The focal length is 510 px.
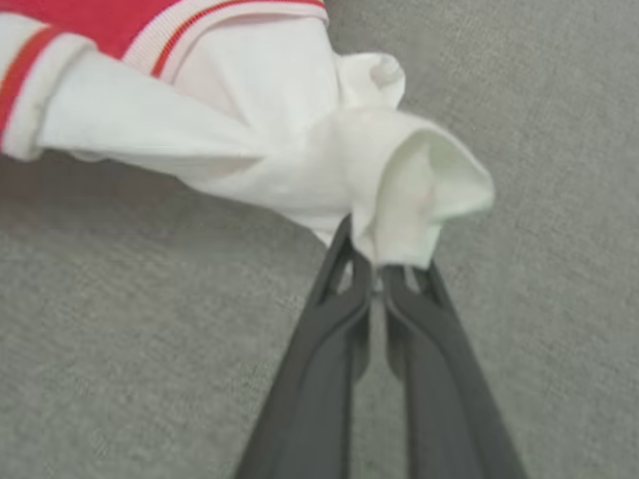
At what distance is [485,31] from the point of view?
0.728ft

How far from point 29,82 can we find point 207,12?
0.175 feet

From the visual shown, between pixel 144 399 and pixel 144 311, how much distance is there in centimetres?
2.5

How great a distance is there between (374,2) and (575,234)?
0.430 feet

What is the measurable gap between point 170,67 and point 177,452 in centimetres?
10.9

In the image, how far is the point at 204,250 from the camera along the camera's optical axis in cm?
16.7

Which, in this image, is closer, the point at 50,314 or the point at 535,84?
the point at 50,314

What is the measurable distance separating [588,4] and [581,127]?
88mm

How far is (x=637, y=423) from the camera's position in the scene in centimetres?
17.1

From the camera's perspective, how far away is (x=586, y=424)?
0.551 ft

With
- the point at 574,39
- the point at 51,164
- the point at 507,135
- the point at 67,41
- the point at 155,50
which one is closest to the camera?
the point at 67,41

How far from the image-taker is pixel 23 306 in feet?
0.512

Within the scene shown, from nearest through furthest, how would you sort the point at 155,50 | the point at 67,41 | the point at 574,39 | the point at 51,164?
1. the point at 67,41
2. the point at 155,50
3. the point at 51,164
4. the point at 574,39

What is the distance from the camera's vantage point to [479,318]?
0.567 ft

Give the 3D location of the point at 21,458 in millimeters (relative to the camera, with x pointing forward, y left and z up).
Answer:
(147, 80, -59)

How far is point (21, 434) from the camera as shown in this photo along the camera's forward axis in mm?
148

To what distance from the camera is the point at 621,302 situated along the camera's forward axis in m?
0.185

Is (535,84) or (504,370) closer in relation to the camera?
(504,370)

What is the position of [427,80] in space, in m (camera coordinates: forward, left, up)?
(0.204, -0.045, 0.067)

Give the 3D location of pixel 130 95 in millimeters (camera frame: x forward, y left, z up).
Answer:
(125, 46, 35)

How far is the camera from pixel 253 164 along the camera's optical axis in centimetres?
12.4

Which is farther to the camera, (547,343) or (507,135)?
(507,135)

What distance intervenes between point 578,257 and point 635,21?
0.159 m
